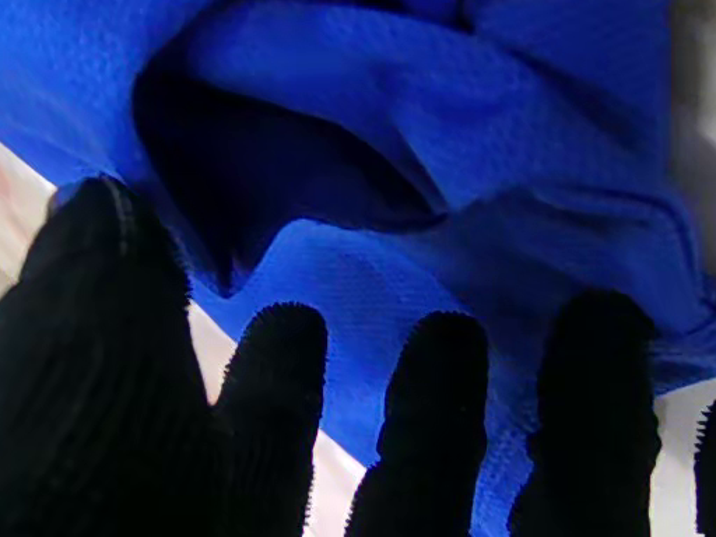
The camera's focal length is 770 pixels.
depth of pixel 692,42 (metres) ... 0.105
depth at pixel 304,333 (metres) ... 0.135
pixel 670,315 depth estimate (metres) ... 0.122
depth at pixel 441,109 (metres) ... 0.105
